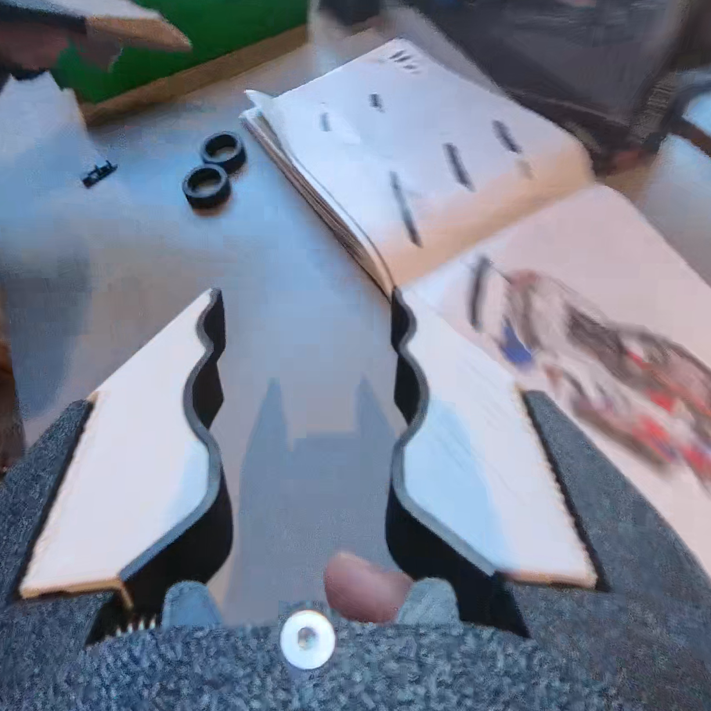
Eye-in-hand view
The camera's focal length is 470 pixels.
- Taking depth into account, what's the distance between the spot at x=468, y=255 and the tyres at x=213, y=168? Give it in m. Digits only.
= 0.241
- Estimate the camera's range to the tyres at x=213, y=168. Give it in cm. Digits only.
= 41.1
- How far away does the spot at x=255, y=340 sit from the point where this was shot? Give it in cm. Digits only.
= 35.2
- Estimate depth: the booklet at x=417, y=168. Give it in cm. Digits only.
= 38.2
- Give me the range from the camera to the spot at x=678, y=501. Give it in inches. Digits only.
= 11.7
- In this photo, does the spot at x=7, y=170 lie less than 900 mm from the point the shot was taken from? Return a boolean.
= true
